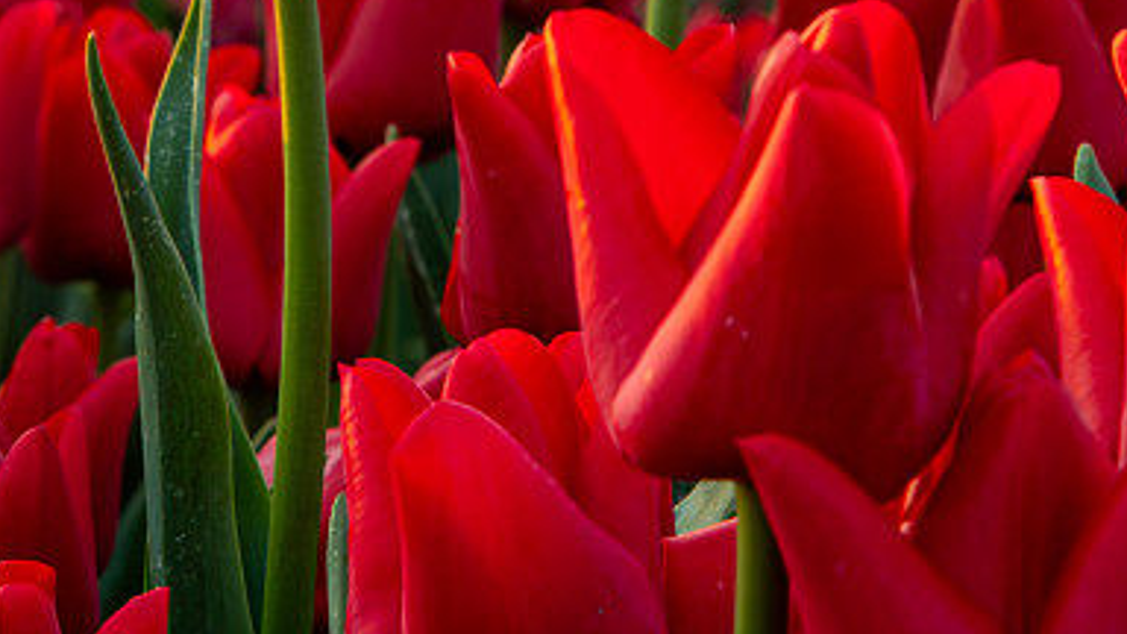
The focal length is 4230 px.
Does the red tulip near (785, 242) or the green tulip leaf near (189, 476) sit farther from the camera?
green tulip leaf

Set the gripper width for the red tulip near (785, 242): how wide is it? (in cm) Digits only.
6.2

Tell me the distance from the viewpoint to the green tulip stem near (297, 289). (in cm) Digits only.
73.3

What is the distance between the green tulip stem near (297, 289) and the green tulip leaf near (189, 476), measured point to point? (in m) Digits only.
0.038

